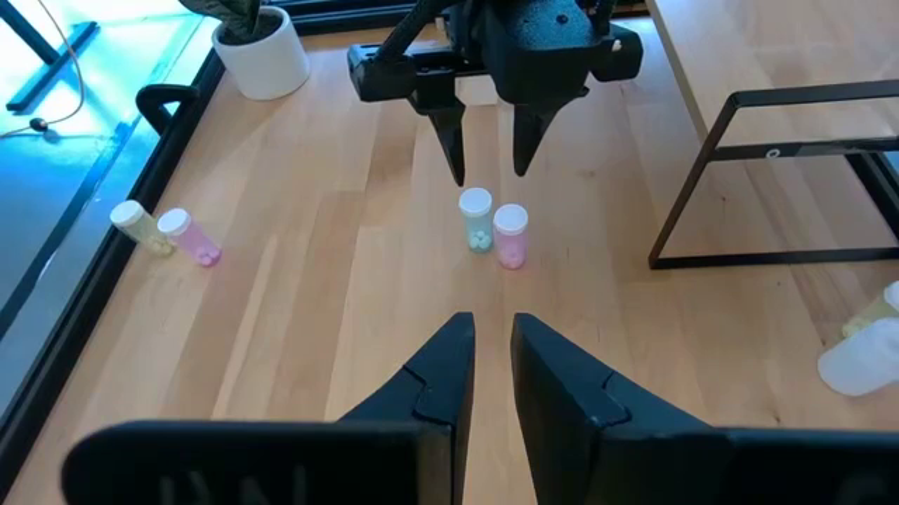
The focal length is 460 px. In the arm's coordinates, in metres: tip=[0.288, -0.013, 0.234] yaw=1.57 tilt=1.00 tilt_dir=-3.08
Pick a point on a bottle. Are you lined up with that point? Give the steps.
Bottle: pixel (132, 219)
Going straight down, the gripper lands at: (507, 503)
Offset right in the image ≈ -0.326 m
Offset up in the image ≈ 0.227 m
Image right, in the arm's axes = (cos(yaw), sin(yaw)) = (cos(1.57), sin(1.57)) = (0.001, 1.000)
Image up, in the arm's axes = (-sin(yaw), cos(yaw)) = (-1.000, 0.001)
Move = offset right * image right + offset up * image up = -0.326 * (0.001, 1.000) + 0.227 * (-1.000, 0.001) = (-0.227, -0.326) m
New position = tip + move = (0.288, -0.013) + (-0.227, -0.326) = (0.061, -0.339) m
Distance to move = sqrt((-0.227)^2 + (-0.326)^2) = 0.397 m
Lined up (within 0.02 m)? 0.397 >= 0.02, so no
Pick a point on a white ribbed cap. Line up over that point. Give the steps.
White ribbed cap: pixel (173, 223)
Going straight down, the gripper lands at: (507, 503)
Offset right in the image ≈ -0.279 m
Offset up in the image ≈ 0.214 m
Image right, in the arm's axes = (cos(yaw), sin(yaw)) = (cos(1.57), sin(1.57)) = (0.001, 1.000)
Image up, in the arm's axes = (-sin(yaw), cos(yaw)) = (-1.000, 0.001)
Move = offset right * image right + offset up * image up = -0.279 * (0.001, 1.000) + 0.214 * (-1.000, 0.001) = (-0.214, -0.279) m
New position = tip + move = (0.288, -0.013) + (-0.214, -0.279) = (0.074, -0.292) m
Distance to move = sqrt((-0.214)^2 + (-0.279)^2) = 0.352 m
Lined up to begin with (within 0.02 m)? 0.352 >= 0.02, so no
